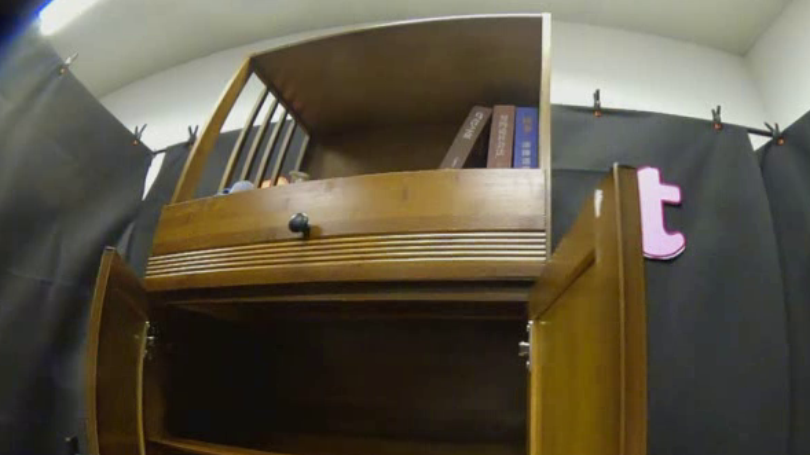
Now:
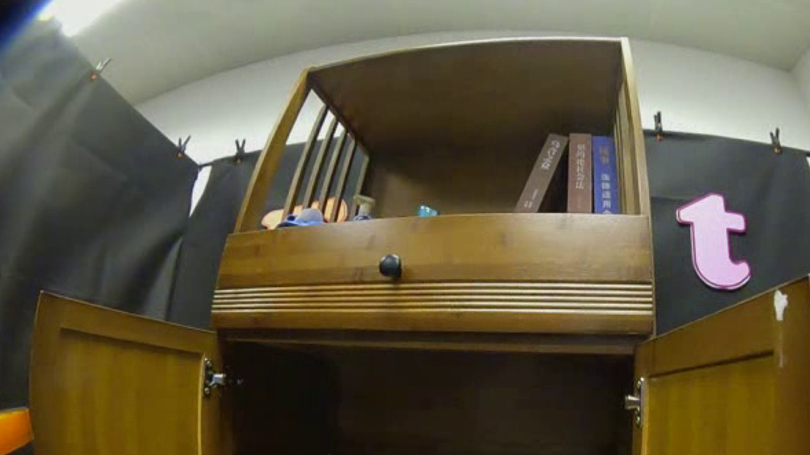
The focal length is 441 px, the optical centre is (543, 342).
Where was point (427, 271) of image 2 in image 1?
[333, 227]
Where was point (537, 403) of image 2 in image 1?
[461, 369]
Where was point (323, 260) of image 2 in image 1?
[245, 223]
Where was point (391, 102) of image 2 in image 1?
[329, 82]
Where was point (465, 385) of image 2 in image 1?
[391, 352]
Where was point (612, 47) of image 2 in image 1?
[535, 21]
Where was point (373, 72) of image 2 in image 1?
[312, 54]
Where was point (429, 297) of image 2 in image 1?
[335, 251]
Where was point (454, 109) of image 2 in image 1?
[388, 86]
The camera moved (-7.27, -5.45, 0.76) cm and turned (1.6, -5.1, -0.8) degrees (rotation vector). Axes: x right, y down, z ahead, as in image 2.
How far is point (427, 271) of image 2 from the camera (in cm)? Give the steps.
In image 1: (333, 227)
Lens distortion: too large to triangulate
Depth by eye ≈ 49.4 cm
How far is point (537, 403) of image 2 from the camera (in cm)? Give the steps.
In image 1: (461, 369)
Lens distortion: too large to triangulate
Depth by eye ≈ 87.1 cm
